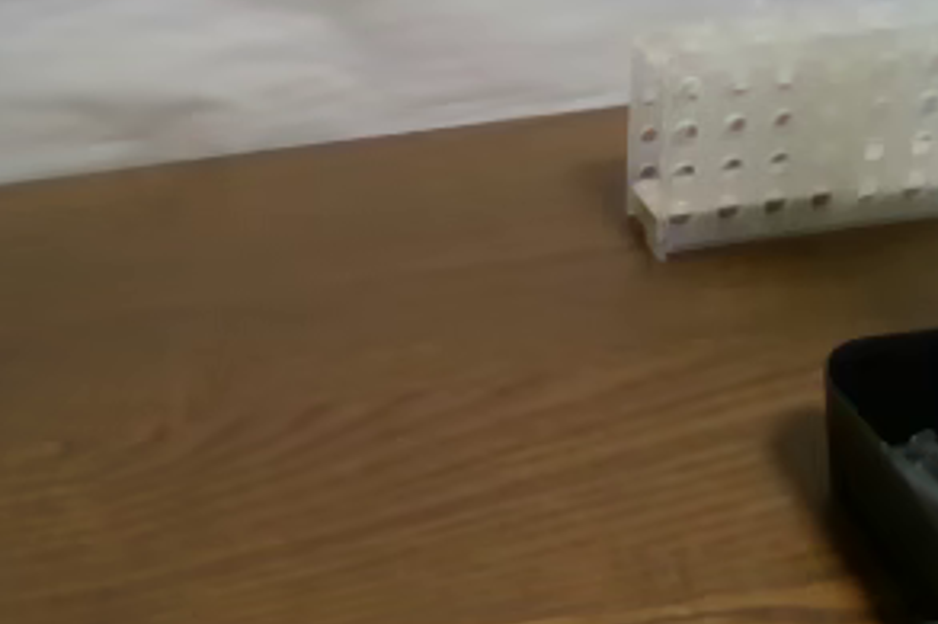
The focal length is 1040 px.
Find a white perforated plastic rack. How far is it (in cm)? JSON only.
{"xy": [849, 123], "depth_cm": 45.3}
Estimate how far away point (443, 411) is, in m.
0.396
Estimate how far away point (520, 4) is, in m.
0.602
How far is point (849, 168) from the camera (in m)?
0.464
